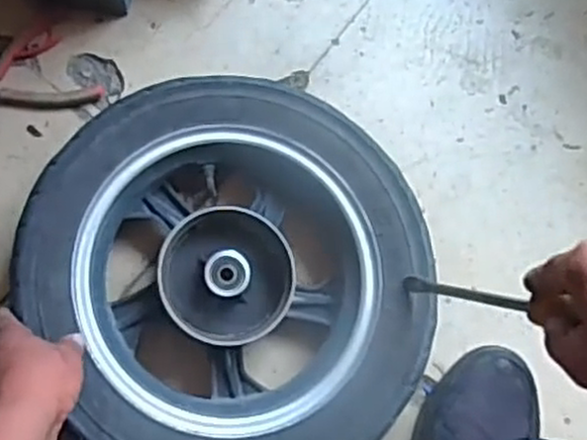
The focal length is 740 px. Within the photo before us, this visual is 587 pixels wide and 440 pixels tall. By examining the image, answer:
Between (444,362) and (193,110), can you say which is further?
(444,362)

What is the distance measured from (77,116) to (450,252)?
1.312ft

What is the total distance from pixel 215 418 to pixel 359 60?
39.2 centimetres

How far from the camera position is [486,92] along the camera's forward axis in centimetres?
79.9

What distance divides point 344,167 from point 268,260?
4.37 inches

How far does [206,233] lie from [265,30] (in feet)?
0.777

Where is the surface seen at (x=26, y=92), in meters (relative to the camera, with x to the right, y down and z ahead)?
(-0.272, -0.129, 0.720)

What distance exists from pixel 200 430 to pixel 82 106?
1.108 ft

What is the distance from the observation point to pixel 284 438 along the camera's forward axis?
0.635m

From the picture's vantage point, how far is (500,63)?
805 mm

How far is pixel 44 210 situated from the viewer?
2.043ft

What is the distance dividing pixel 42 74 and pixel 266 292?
1.063 feet

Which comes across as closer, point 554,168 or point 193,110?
point 193,110

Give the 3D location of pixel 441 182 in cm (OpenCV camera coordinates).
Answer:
(14.8, -3.9, 77.4)

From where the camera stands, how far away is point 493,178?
30.74 inches

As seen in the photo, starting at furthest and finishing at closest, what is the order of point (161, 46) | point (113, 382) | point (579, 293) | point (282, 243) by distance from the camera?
point (161, 46) → point (282, 243) → point (113, 382) → point (579, 293)

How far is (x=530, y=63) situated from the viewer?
80.8cm

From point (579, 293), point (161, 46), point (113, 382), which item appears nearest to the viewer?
point (579, 293)

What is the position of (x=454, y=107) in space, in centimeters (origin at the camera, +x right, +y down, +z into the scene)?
(16.6, -11.9, 79.2)

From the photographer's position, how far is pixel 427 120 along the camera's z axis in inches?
30.95

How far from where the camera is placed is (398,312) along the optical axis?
67.2 centimetres

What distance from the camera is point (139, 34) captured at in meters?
0.755

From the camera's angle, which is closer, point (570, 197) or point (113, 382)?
point (113, 382)
